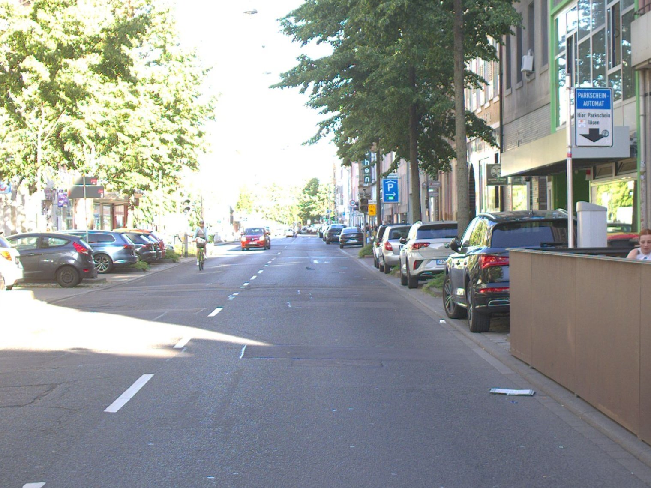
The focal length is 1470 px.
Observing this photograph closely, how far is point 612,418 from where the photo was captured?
11419 millimetres

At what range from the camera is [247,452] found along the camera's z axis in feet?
31.5

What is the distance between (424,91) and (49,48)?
45.3 feet

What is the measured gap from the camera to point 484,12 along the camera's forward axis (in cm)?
3189

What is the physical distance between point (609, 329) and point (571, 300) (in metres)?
1.76

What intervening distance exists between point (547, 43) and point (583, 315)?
29625mm

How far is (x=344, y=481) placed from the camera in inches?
341

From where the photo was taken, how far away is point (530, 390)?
44.2ft

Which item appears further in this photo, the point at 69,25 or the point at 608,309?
the point at 69,25

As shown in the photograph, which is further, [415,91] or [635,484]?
[415,91]

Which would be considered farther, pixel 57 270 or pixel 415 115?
pixel 415 115

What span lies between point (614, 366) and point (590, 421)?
0.48 m

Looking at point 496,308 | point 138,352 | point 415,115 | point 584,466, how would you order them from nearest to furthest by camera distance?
point 584,466 → point 138,352 → point 496,308 → point 415,115

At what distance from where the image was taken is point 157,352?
55.8 ft

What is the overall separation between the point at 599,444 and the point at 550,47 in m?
31.9

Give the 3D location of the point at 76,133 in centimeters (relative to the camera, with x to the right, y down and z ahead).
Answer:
(-722, -319, 4261)

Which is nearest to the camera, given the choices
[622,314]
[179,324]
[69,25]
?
[622,314]

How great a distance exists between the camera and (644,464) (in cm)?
951

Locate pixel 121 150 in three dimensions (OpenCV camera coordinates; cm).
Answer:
(-727, -330, 5228)

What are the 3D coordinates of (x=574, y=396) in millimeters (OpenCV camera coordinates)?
(2174, 1329, 12850)

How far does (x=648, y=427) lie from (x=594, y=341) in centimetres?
202

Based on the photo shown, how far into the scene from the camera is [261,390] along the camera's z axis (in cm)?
1302

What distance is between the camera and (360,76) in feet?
135
